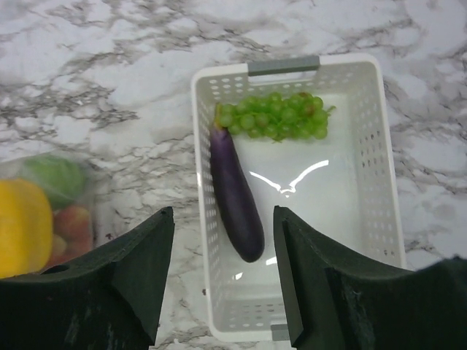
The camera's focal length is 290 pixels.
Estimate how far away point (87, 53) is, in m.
0.415
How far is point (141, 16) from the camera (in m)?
0.415
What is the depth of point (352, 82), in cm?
35.6
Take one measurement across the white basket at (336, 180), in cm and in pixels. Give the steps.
Physical size ≈ 20.7 cm
Edge pixels: (200, 206), (395, 189)
Apparent size = √((395 − 200)² + (206 − 189)²) = 196 px
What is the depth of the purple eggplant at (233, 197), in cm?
35.6
